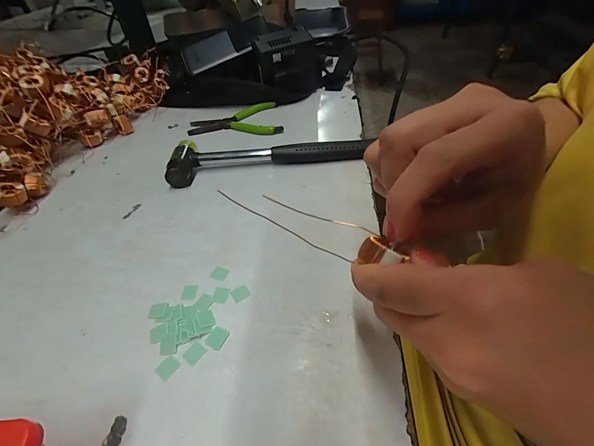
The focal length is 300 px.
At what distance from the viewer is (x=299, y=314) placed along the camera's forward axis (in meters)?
0.195

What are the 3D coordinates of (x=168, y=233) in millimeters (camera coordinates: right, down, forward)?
(-110, 9, 257)

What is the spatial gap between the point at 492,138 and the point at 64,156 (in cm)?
42.9

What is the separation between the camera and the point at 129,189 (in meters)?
0.306

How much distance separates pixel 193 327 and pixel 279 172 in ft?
0.576

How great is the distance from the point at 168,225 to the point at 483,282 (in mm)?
240

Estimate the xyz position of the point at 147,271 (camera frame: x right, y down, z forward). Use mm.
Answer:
(-113, 37, 228)

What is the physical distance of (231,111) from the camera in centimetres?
42.4

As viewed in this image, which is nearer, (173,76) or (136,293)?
(136,293)

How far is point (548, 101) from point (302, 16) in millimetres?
631

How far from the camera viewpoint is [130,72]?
1.545 feet

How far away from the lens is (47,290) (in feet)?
0.739

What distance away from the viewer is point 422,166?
0.128 m

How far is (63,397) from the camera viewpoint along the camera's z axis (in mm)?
169

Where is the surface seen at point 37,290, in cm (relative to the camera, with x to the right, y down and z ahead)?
(-19.5, 5.1, 22.6)

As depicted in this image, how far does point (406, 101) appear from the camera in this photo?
2.049 metres

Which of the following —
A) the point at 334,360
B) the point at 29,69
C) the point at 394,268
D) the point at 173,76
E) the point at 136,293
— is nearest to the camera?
the point at 394,268

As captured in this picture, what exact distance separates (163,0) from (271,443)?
143.8 centimetres

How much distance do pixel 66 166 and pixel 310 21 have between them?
64.2 centimetres

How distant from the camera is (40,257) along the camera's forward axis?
9.76 inches

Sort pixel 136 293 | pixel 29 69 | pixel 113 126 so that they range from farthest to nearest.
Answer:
pixel 113 126 → pixel 29 69 → pixel 136 293

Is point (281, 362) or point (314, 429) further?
point (281, 362)
